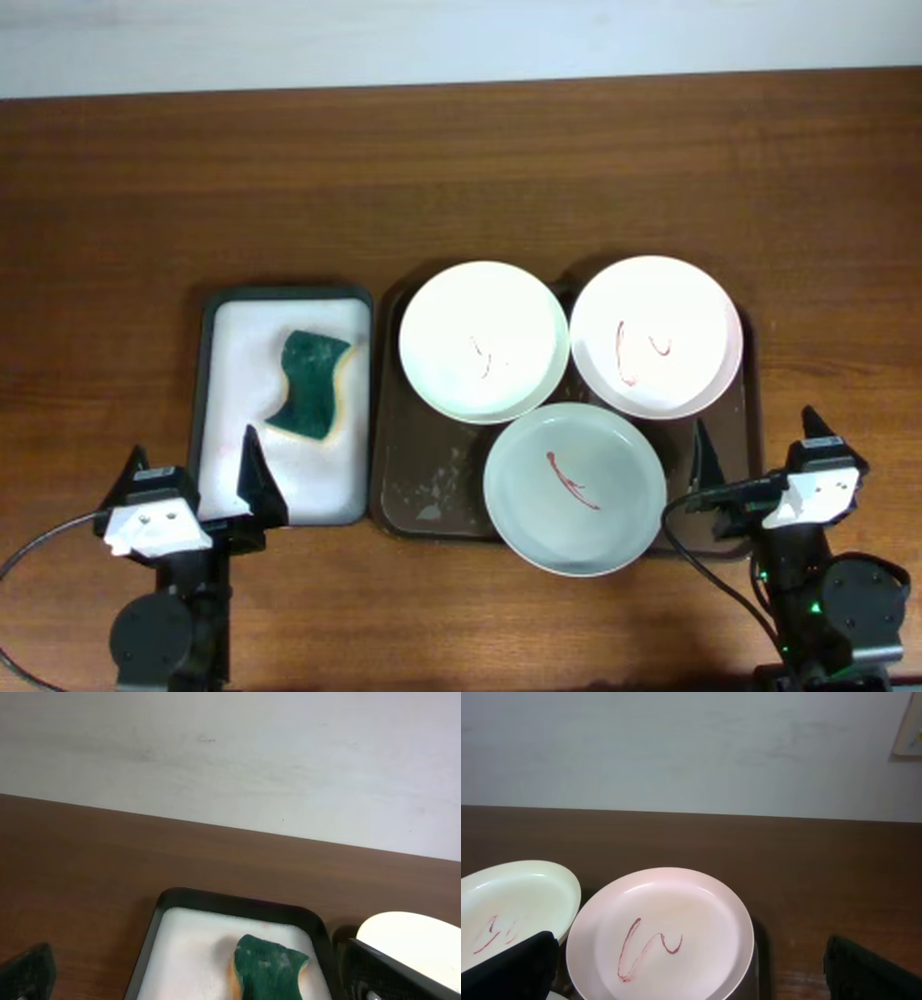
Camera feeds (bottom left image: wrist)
jaw tip to the sponge at (272, 974) distance (cm) = 20
